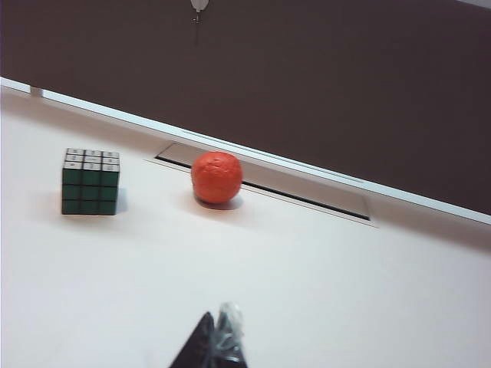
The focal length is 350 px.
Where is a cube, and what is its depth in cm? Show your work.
Location: (90, 170)
Opposite edges: (90, 214), (91, 149)
Size in the image = √((91 - 90)² + (214 - 149)²) = 65 px
True size ≈ 7.6 cm
Depth = focal length · true size / size in the image = 350 · 7.6 / 65 = 40.9 cm
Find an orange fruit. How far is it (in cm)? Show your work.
Location: (215, 170)
Opposite edges: (192, 177), (242, 177)
Size in the image = 242 - 192 = 50 px
True size ≈ 6.7 cm
Depth = focal length · true size / size in the image = 350 · 6.7 / 50 = 46.9 cm
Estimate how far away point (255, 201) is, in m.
0.525
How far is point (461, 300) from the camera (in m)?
0.418
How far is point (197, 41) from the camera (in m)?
0.610
